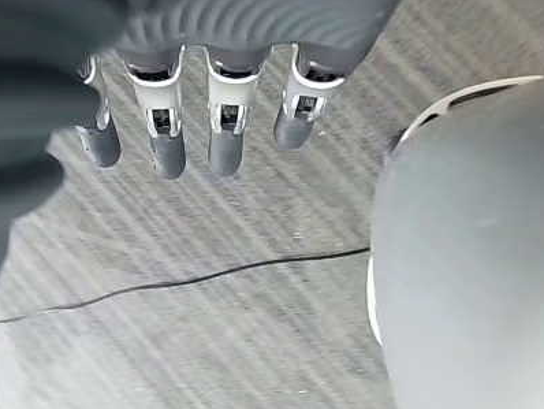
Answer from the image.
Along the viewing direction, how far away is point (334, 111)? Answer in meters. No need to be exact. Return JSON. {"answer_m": 0.63}
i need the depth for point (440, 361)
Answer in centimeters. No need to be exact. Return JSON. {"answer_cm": 15}
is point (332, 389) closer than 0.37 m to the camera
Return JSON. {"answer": false}
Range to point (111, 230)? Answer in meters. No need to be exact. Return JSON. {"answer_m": 0.76}
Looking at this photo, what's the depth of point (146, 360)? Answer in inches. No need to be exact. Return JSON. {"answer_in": 31}
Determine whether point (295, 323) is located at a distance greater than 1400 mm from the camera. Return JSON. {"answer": false}
